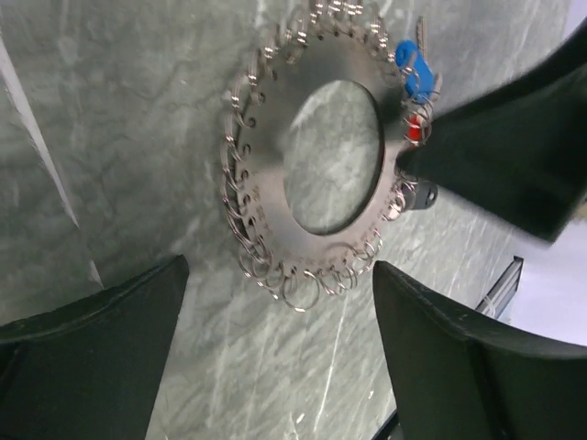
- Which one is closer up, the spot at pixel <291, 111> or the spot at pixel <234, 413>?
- the spot at pixel <291, 111>
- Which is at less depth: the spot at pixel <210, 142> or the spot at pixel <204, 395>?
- the spot at pixel <210, 142>
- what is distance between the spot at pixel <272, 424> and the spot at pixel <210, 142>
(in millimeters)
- about 191 mm
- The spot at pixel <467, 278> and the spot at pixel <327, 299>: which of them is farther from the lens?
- the spot at pixel <467, 278>
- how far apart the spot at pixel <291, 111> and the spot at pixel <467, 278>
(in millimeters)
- about 382 mm
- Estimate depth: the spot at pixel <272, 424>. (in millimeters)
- about 237 mm
